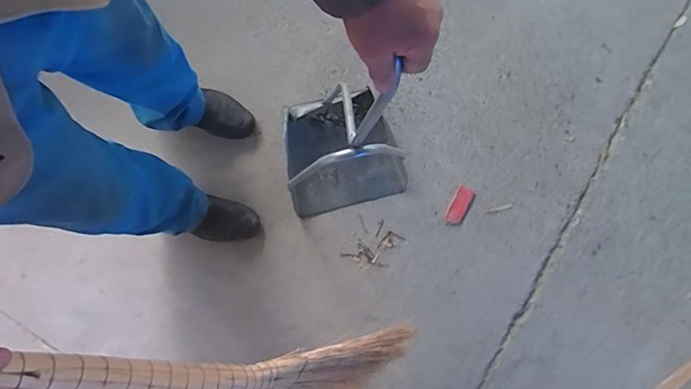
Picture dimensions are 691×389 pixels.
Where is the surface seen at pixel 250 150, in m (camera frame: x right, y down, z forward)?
(-0.240, -0.112, 1.169)

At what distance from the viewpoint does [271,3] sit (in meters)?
1.201

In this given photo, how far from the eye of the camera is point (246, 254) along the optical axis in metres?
1.131

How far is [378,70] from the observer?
44.1cm

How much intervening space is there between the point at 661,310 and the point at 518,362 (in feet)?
1.244

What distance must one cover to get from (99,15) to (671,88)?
1.387m

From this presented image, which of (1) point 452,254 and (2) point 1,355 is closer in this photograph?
(2) point 1,355

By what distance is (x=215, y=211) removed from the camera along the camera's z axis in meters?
1.098

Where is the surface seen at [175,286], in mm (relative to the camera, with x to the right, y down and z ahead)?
(-415, 225, 1131)

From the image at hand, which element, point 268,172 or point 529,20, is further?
point 529,20

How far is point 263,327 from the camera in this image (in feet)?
3.641

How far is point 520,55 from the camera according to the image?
1.246 meters

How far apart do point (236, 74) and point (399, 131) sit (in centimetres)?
43.7

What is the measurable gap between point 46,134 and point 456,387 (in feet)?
3.152

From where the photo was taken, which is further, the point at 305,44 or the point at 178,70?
the point at 305,44

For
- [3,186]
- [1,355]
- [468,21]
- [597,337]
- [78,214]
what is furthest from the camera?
[468,21]

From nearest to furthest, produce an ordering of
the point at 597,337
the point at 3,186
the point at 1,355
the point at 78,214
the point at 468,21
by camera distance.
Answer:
the point at 1,355 → the point at 3,186 → the point at 78,214 → the point at 597,337 → the point at 468,21

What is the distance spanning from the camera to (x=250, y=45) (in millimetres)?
1190

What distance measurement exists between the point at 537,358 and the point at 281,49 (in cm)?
99.6

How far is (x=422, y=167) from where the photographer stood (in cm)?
117.6

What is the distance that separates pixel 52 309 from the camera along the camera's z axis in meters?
1.136

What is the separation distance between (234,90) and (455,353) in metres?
0.835

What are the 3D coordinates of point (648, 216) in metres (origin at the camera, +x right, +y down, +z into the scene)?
(0.783, 0.058, 1.198)
